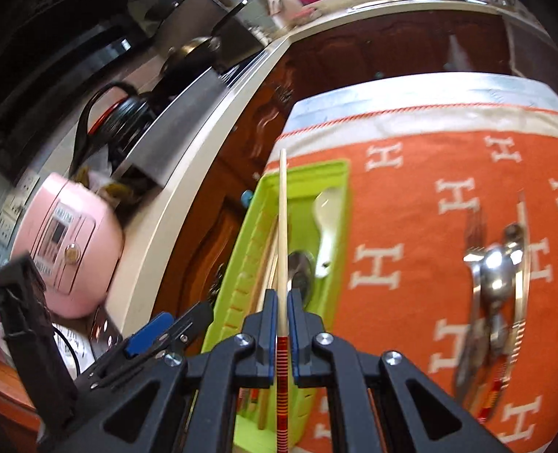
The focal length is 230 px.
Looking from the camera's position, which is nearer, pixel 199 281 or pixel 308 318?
pixel 308 318

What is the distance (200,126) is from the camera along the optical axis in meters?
0.419

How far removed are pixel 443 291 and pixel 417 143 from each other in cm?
18.8

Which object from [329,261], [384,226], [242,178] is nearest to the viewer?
[329,261]

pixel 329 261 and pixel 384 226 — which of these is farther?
pixel 384 226

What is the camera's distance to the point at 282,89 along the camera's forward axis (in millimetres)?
653

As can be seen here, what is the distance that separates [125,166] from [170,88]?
1.703 feet

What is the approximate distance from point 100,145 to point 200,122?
0.780ft

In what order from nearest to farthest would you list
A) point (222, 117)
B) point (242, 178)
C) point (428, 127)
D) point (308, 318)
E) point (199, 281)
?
point (308, 318) < point (428, 127) < point (199, 281) < point (222, 117) < point (242, 178)

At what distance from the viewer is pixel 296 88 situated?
742 millimetres

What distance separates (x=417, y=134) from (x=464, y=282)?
7.98 inches

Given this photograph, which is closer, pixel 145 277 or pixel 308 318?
pixel 308 318

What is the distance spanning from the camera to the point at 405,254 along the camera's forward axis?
18.3 cm

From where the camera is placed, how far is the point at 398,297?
6.61 inches

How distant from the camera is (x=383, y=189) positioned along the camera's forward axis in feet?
0.758

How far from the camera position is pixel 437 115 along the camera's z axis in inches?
9.29

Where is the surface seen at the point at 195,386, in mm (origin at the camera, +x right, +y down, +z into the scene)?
(-30, 57, 61)

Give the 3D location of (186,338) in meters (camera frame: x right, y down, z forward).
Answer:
(-0.060, 0.071, 0.121)

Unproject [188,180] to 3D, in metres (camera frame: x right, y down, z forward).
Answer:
(-0.142, -0.073, 0.328)

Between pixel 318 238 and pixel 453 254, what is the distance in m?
0.144

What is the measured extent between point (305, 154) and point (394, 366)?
323 mm

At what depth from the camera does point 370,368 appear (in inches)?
2.50

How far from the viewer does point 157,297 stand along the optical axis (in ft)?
0.918
